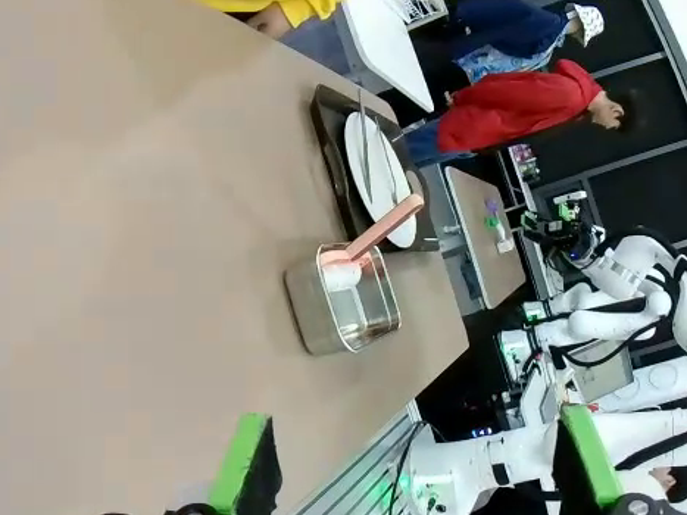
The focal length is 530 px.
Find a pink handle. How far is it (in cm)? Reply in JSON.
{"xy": [412, 203], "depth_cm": 63.1}
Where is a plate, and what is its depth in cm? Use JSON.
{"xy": [383, 156], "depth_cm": 97.7}
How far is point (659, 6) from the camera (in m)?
3.687
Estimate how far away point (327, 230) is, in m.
0.726
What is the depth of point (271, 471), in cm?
12.9
